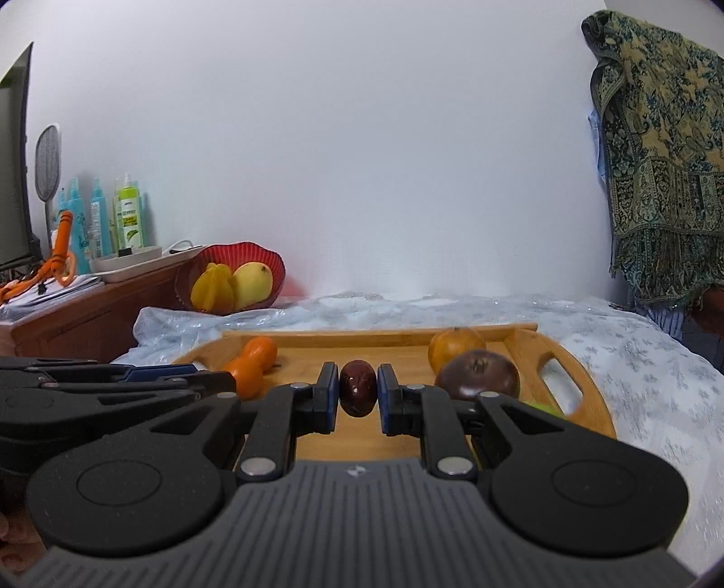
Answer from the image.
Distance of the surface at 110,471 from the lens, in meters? 0.044 m.
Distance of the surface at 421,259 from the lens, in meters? 0.689 m.
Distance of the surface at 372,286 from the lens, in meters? 0.723 m.
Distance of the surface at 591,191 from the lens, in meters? 0.577 m.
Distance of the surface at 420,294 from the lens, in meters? 0.703 m.
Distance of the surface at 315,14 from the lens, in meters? 0.576 m.
